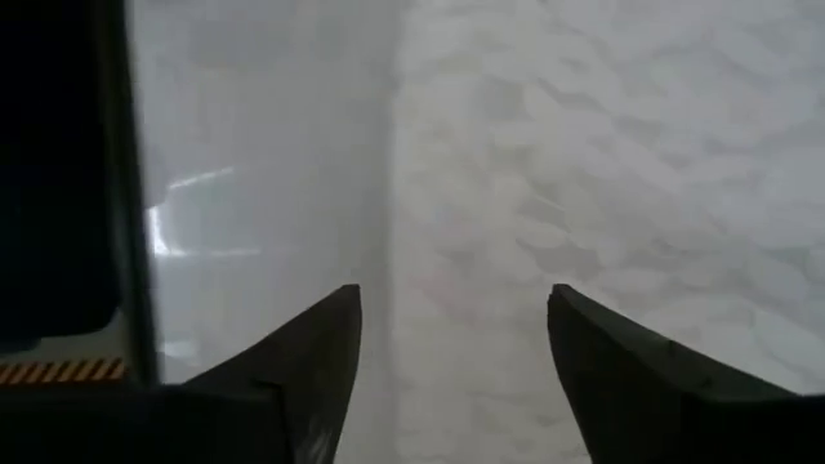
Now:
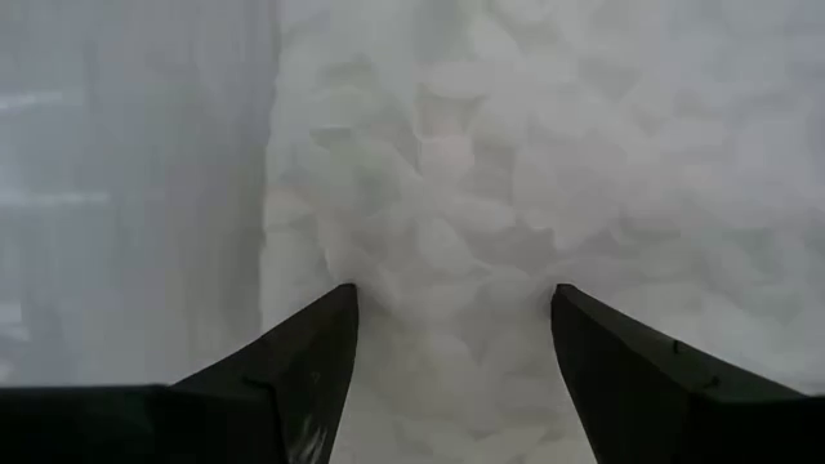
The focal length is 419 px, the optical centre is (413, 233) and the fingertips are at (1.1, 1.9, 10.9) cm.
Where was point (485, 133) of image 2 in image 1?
[539, 173]
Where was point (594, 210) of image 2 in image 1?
[636, 233]
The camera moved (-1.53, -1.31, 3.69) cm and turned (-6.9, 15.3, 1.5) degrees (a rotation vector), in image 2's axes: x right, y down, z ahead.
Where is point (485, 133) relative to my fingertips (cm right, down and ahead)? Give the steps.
Same point in image 1: (539, 173)
Lens distortion: small
Corrected for the turn = (539, 173) rotated by (6.9, -15.3, -1.5) degrees = (423, 122)
Parallax in x = 423 - 485 = -62 px
Pixels from centre = 423 - 413 = 10 px
Depth = (focal length · move right - pixels from centre · move ahead) / parallax = (419 · (-1.53) - 10 · 3.69) / (-62) = (-641.07 - 36.9) / (-62) = -677.97 / (-62) = 10.9 cm
Right of the camera = (x - centre x) · depth / focal length = (485 - 413) · 10.9 / 419 = 1.9 cm
Down from the camera = (y - centre y) · depth / focal length = (133 - 233) · 10.9 / 419 = -2.6 cm
Offset = (right, down, depth) - fingertips = (1.9, -2.6, 10.9) - (1.1, 1.9, 10.9) = (0.8, -4.5, 0.0) cm
Between the fingers? no
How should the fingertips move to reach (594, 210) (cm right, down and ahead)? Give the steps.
Same point in image 1: (636, 233)
Lens distortion: small
Corrected for the turn = (636, 233) rotated by (6.9, -15.3, -1.5) degrees = (508, 180)
Parallax in x = 508 - 594 = -86 px
Pixels from centre = 508 - 413 = 95 px
Depth = (focal length · move right - pixels from centre · move ahead) / parallax = (419 · (-1.53) - 95 · 3.69) / (-86) = (-641.07 - 350.55) / (-86) = -991.62 / (-86) = 11.5 cm
Right of the camera = (x - centre x) · depth / focal length = (594 - 413) · 11.5 / 419 = 5.0 cm
Down from the camera = (y - centre y) · depth / focal length = (210 - 233) · 11.5 / 419 = -0.6 cm
Offset = (right, down, depth) - fingertips = (5.0, -0.6, 11.5) - (1.1, 1.9, 10.9) = (3.9, -2.5, 0.6) cm
Between the fingers? no
